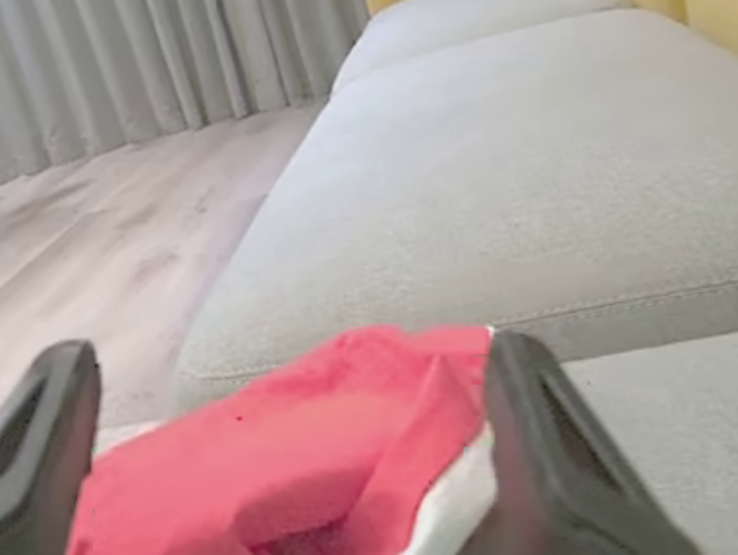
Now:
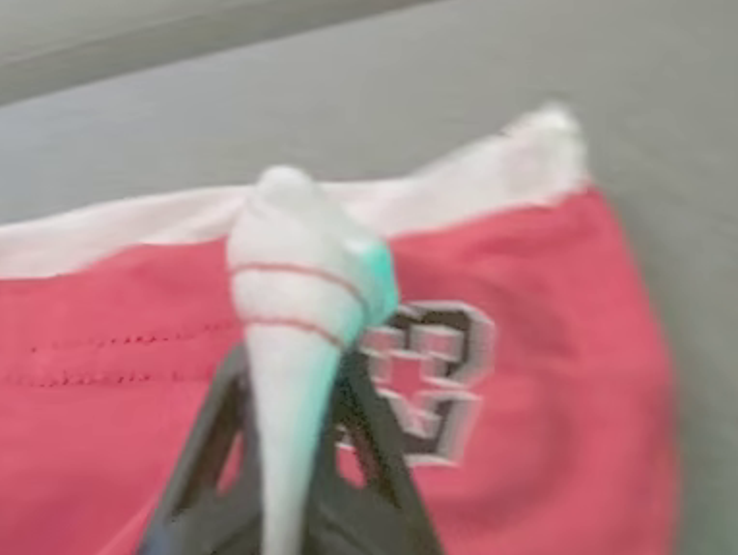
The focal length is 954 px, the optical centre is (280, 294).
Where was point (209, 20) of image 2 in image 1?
[668, 299]
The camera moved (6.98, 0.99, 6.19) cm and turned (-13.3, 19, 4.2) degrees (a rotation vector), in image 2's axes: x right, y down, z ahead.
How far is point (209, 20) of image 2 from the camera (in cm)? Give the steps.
Same point in image 1: (668, 299)
Lens distortion: small
With the camera's turn undone = (668, 299) rotated by (13.3, -19, -4.2) degrees = (328, 64)
Parallax in x = 328 - 209 = 119 px
Pixels from centre = 328 - 280 = 48 px
Depth = (focal length * move right - pixels from centre * move ahead) / parallax = (954 * 6.98 - 48 * 6.19) / 119 = (6658.92 - 297.12) / 119 = 6361.8 / 119 = 53.5 cm
